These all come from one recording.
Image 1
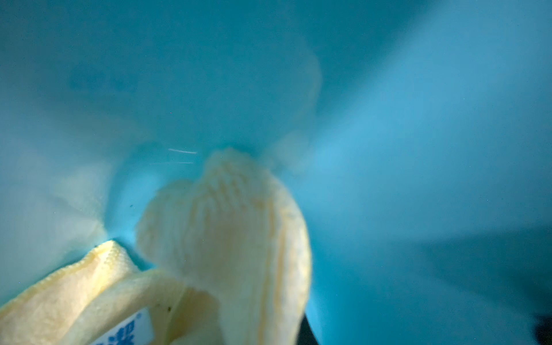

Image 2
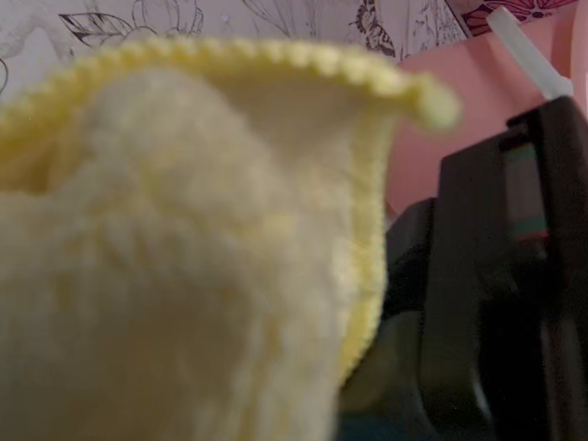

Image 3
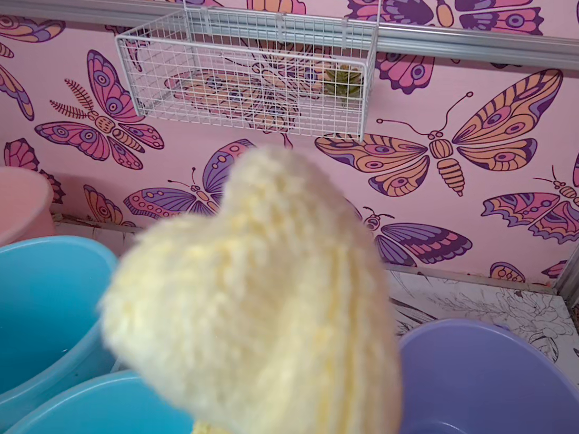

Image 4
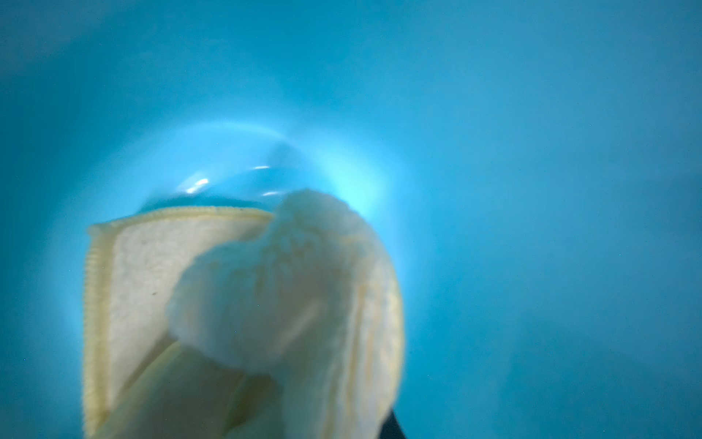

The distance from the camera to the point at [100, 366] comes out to 10 centimeters.
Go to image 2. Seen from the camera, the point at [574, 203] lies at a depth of 11 centimeters.
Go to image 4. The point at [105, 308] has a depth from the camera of 10 centimeters.
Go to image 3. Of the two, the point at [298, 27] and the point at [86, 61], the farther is the point at [86, 61].
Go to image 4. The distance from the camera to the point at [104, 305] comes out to 10 centimeters.
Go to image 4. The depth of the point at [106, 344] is 10 centimeters.
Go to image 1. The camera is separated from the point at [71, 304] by 10 centimeters.
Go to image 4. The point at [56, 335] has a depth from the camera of 10 centimeters.
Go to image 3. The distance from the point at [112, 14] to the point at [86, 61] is 12 centimeters.
